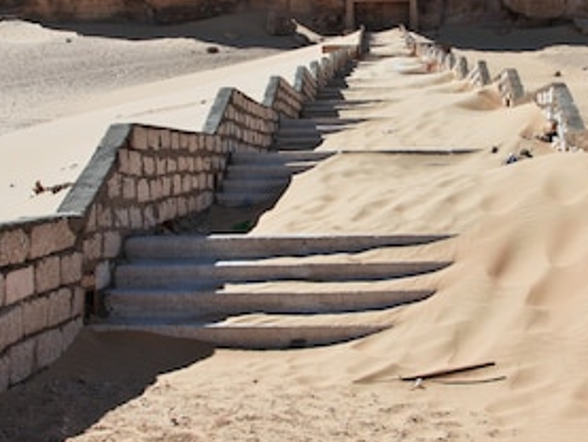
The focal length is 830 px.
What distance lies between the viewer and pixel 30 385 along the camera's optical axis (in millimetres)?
4845

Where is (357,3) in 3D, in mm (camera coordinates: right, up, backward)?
(2701, 9285, -34587)

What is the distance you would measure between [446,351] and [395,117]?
7703 mm

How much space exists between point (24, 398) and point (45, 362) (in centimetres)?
51

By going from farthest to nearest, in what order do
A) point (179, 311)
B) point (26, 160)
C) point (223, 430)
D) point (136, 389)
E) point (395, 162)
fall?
point (26, 160) > point (395, 162) > point (179, 311) > point (136, 389) > point (223, 430)

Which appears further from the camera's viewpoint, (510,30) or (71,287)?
(510,30)

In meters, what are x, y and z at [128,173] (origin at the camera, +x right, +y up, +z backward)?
(-1.23, 0.37, -6.40)

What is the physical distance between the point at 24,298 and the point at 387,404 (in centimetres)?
213

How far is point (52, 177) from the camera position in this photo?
9.03 meters

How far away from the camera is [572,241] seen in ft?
18.8

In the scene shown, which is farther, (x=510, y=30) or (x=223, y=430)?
(x=510, y=30)

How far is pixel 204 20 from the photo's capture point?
118 ft

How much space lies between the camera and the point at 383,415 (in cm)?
424

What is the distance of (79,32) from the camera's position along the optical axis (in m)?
35.4

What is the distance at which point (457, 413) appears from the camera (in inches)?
166

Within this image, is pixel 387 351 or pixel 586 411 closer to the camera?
pixel 586 411

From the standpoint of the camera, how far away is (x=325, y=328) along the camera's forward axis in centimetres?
540

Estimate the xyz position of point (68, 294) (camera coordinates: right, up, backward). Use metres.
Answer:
(-1.39, -0.45, -5.47)

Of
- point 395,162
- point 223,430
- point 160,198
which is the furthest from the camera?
point 395,162

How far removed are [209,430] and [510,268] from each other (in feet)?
8.36

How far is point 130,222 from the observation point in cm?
647

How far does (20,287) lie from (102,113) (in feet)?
38.5

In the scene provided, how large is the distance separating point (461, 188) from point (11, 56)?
26482mm
